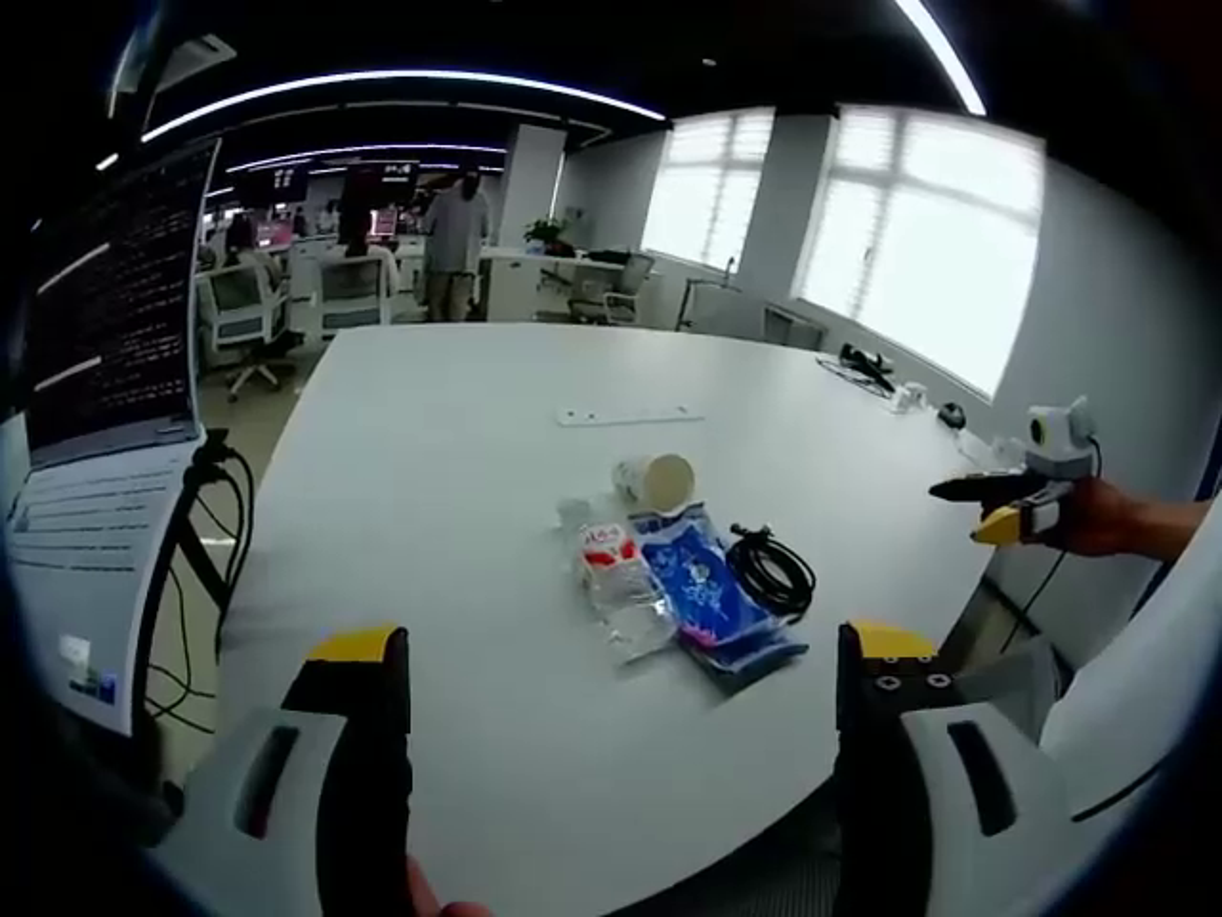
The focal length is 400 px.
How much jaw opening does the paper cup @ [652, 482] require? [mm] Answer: 59 mm
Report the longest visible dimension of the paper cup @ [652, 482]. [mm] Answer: 92 mm
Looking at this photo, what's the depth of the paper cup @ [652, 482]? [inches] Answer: 16.7 in
